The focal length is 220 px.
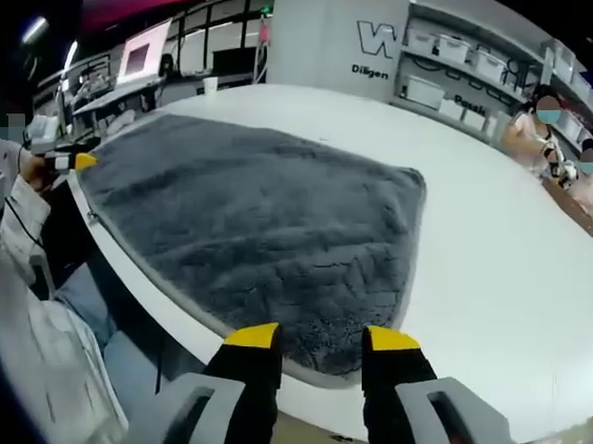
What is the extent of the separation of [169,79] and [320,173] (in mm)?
3347

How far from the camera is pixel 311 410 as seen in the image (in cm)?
9.3

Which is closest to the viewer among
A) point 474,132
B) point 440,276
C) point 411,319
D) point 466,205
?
point 411,319

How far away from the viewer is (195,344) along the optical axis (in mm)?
120

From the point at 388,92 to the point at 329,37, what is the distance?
1.054m

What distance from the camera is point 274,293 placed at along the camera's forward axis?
0.150m

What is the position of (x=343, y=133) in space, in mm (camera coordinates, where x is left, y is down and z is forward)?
(-98, -192, 447)

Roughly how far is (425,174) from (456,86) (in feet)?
8.546

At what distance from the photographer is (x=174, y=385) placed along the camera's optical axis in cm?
5.0

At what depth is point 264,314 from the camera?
0.137 m

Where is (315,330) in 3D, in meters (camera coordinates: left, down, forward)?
(-0.011, 0.069, 0.130)

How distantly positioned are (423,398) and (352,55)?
9.972 feet

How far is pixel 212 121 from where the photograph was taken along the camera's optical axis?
475 millimetres

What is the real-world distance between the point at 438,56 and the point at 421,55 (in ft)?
0.574

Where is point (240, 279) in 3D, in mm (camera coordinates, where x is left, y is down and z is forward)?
(42, 42, 156)

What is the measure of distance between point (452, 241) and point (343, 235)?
0.444ft

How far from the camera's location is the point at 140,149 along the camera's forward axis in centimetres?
35.4

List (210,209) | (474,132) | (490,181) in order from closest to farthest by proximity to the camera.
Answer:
(210,209) < (490,181) < (474,132)

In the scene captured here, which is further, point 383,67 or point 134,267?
point 383,67

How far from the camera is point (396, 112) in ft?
2.597

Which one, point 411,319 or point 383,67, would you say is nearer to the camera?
point 411,319

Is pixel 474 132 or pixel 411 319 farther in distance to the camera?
pixel 474 132

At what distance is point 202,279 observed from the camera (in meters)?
0.153
